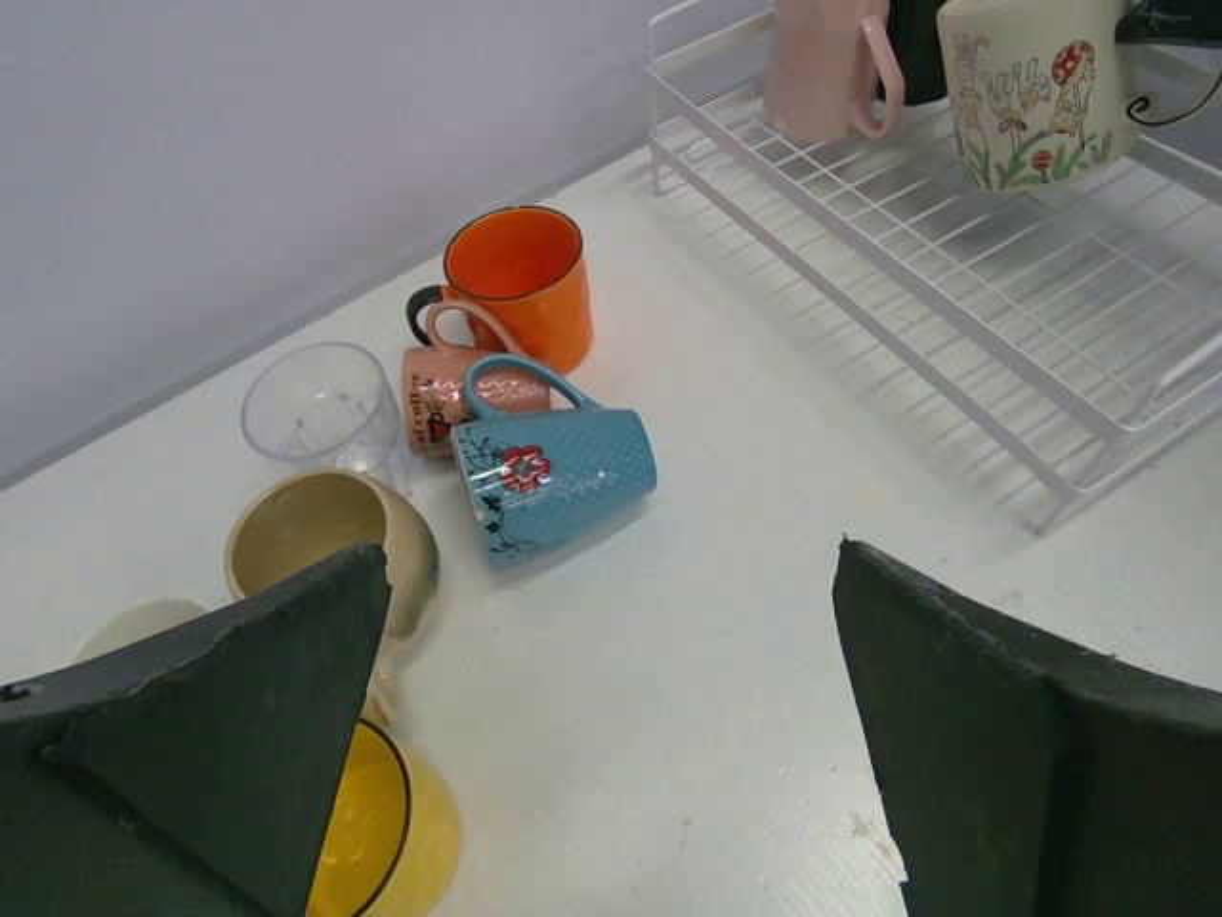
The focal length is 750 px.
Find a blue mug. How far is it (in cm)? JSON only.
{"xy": [548, 476], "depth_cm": 39.3}
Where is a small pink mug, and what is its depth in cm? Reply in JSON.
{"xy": [833, 52], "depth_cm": 49.7}
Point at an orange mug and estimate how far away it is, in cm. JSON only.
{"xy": [516, 258], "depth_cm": 51.4}
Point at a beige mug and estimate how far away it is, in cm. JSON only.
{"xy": [308, 516], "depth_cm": 39.8}
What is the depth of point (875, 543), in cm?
43.1
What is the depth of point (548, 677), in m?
0.408
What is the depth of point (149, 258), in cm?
50.9
